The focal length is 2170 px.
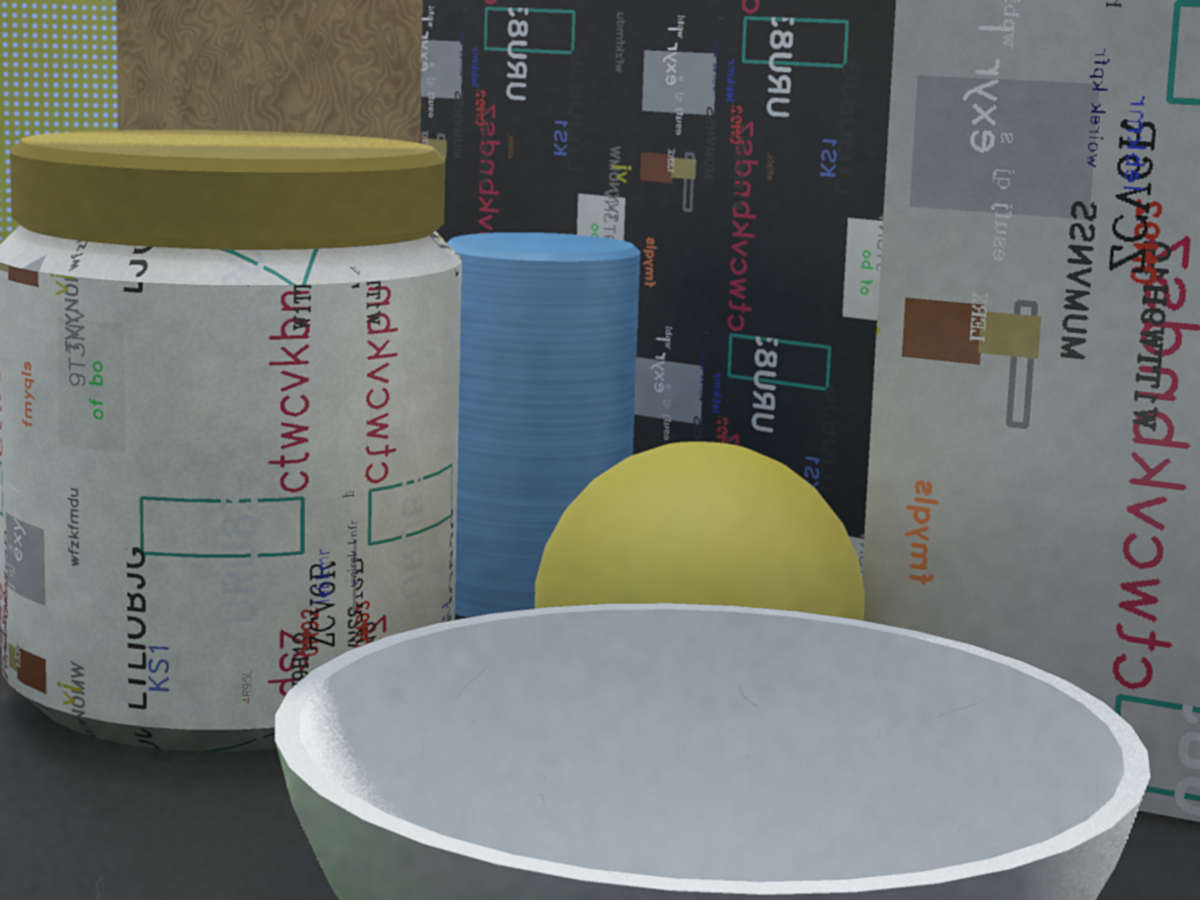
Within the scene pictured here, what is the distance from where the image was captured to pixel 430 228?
1.250 feet

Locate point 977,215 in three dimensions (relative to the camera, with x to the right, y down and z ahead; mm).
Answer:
(61, -38, 354)

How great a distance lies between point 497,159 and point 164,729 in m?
0.195

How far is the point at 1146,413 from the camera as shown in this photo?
0.347m

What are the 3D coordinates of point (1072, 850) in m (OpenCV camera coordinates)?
(0.052, 0.044, 0.237)

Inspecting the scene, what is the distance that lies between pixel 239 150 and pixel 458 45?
0.508 ft

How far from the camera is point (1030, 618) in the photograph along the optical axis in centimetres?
36.1

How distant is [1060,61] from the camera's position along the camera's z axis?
0.344 m

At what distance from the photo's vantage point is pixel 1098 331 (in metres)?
0.348

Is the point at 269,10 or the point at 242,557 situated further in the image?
the point at 269,10

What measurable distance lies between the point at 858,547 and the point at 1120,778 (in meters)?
0.216

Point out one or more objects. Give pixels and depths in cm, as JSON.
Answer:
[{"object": "cylinder", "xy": [536, 398], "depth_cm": 44.1}]

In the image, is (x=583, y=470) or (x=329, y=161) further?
(x=583, y=470)

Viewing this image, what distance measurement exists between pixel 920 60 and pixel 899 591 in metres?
0.089

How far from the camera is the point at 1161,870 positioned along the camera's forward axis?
0.336m

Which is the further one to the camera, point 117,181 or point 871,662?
point 117,181

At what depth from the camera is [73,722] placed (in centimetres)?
37.7

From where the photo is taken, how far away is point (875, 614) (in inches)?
14.71
